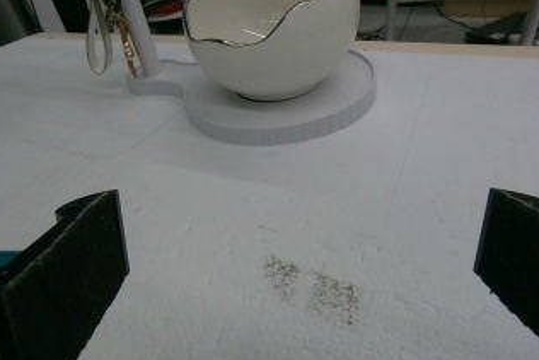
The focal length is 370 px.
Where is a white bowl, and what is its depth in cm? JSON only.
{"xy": [272, 43], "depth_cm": 24.1}
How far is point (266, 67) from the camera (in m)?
0.254
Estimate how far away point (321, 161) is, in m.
0.253
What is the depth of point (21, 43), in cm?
61.4
